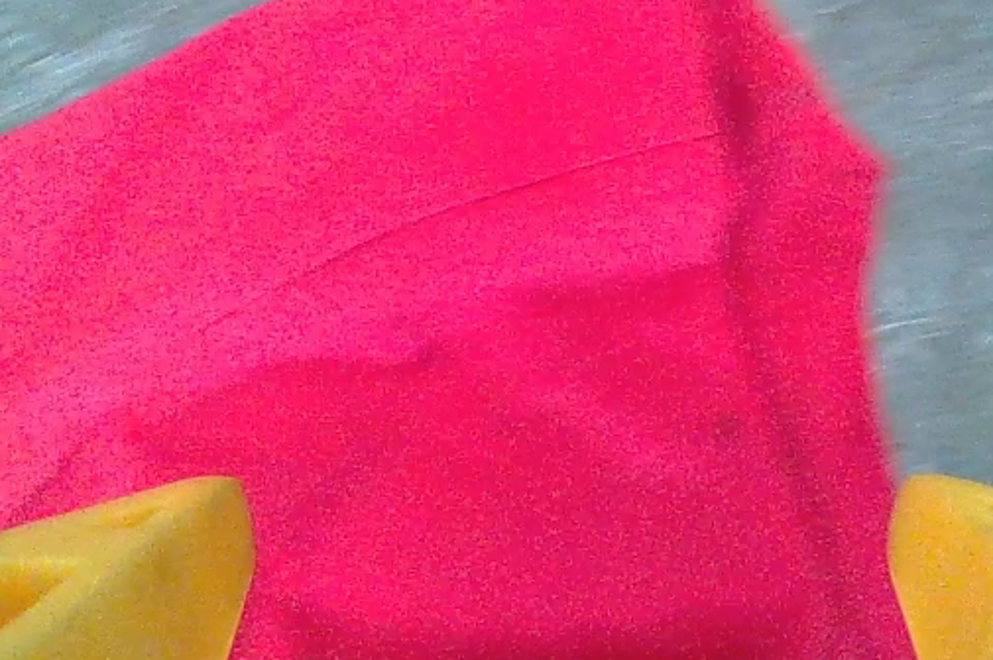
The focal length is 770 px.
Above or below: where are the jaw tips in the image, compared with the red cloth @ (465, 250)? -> below
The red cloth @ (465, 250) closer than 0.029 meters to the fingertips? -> no
